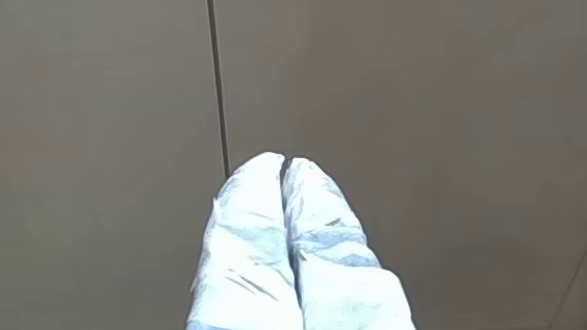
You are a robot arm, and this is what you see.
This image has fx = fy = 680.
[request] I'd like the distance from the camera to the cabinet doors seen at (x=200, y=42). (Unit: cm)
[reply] Roughly 59.7 centimetres.
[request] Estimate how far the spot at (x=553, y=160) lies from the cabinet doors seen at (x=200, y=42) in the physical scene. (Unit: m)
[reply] My estimate is 0.410 metres.
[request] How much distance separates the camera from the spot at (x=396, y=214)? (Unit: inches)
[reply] It's about 30.8 inches away.
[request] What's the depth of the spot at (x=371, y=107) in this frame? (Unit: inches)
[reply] That's 26.7 inches.
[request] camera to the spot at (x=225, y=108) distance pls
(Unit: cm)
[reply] Approximately 64.9 centimetres.
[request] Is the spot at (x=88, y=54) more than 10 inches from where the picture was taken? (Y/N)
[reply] Y.
